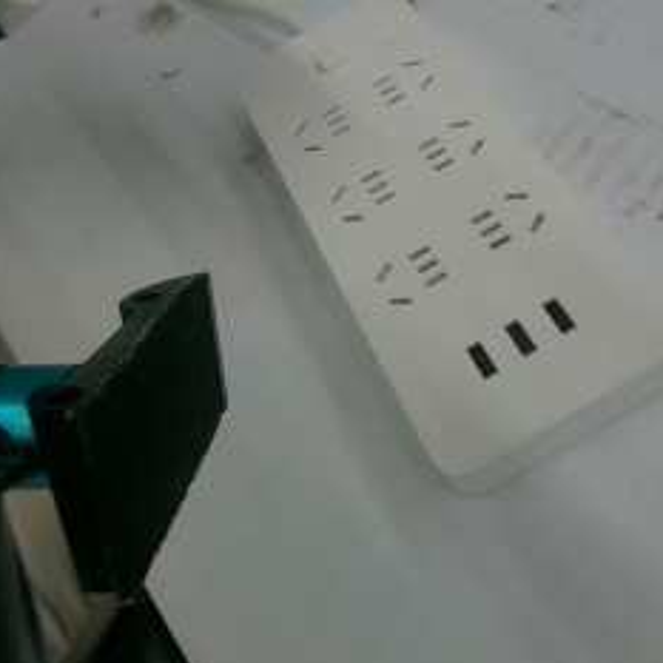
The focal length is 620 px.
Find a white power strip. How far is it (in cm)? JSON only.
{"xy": [524, 337], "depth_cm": 19.5}
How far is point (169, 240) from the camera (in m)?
0.291
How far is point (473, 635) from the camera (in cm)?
19.1
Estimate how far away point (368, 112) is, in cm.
25.2
